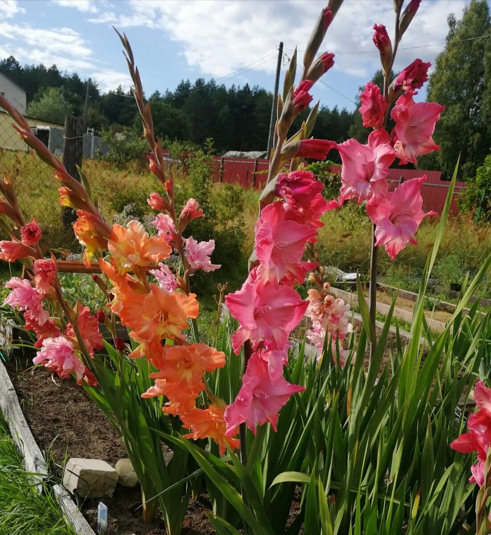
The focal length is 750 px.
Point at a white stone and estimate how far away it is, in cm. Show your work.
Location: (90, 478)
Endpoints: (63, 473), (116, 482)
Apparent size = sqrt((116 - 63)**2 + (482 - 473)**2) = 54 px
True size ~ 18.0 cm
Distance from the camera = focal length * true size / apparent size = 750 * 18.0 / 54 = 250.0 cm
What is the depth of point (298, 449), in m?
2.228
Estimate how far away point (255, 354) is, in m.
1.948
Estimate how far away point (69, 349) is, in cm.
228.4
